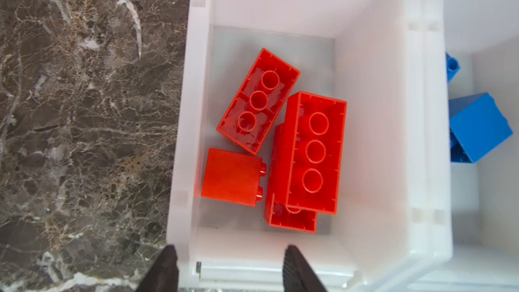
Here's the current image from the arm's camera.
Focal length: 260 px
(1) For an arm entering from the left edge of the camera's view, which of the red lego at (244, 126) or the studded blue brick at (477, 121) is first in line?
Solution: The red lego.
(2) A person faces the camera. To push the red lego at (244, 126) toward the studded blue brick at (477, 121), which way should they slide it, their right or left?
Solution: Left.
